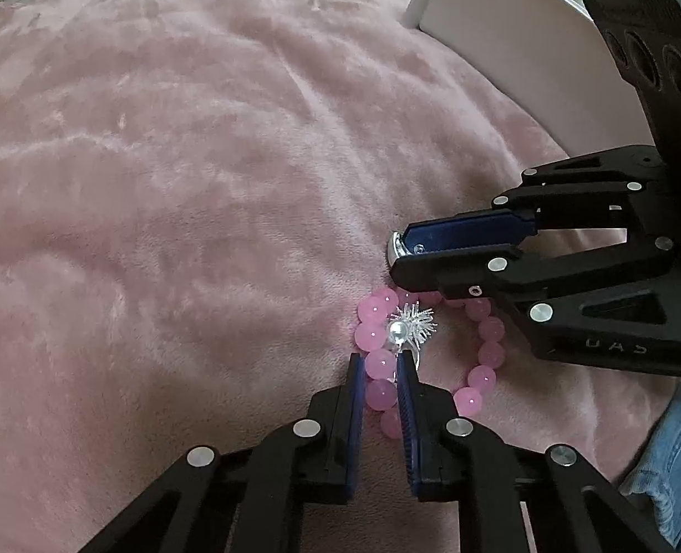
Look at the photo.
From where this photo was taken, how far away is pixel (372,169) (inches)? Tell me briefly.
Depth: 6.1 inches.
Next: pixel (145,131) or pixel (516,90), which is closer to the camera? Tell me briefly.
That's pixel (145,131).
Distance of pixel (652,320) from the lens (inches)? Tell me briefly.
About 2.5 inches from the camera.
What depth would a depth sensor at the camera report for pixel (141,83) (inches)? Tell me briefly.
5.5 inches, roughly.
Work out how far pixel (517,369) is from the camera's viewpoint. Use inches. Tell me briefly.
Pixel (517,369) sits about 5.1 inches away.
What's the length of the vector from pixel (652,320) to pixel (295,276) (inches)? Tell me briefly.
About 4.7 inches, straight-line.
